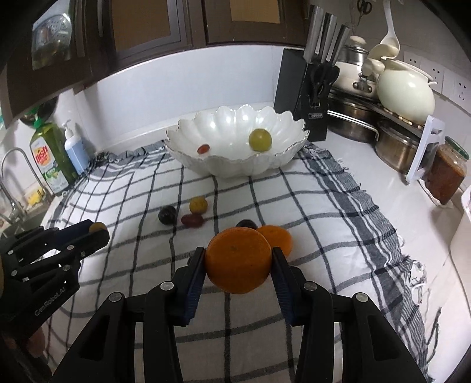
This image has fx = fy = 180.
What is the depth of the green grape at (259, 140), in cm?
36.0
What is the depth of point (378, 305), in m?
0.135
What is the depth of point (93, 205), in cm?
30.3
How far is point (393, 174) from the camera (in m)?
0.304
